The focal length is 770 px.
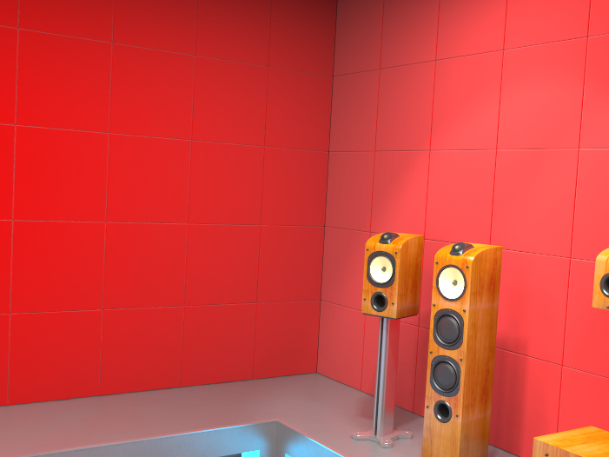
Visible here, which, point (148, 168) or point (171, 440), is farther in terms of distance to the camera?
point (148, 168)

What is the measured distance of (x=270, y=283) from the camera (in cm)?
499

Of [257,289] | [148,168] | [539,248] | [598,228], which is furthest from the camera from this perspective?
[257,289]

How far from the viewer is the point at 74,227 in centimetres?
427

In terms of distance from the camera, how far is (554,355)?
3574mm

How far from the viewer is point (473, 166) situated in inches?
159

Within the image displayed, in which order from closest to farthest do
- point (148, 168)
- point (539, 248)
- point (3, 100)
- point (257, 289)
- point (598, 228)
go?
point (598, 228)
point (539, 248)
point (3, 100)
point (148, 168)
point (257, 289)

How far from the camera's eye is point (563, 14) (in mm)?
3570

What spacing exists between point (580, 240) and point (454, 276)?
0.61 metres

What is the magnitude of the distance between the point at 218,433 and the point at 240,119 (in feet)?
6.28

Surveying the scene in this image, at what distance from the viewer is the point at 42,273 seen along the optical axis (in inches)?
165

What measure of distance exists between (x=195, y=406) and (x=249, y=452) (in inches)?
16.2

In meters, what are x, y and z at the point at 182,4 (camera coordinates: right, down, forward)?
(-0.71, -1.30, 4.52)

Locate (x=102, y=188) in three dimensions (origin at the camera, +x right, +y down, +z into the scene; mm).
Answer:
(-1135, -226, 4340)

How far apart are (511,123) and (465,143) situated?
324 mm

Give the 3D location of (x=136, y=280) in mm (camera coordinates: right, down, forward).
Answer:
(-975, 301, 4491)

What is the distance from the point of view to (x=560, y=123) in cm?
357

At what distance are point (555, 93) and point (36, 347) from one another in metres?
2.99

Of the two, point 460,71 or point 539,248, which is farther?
point 460,71

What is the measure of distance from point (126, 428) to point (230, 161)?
1.74 metres

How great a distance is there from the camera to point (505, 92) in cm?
386

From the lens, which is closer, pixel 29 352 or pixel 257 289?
pixel 29 352

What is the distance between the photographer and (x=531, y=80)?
3.72 meters
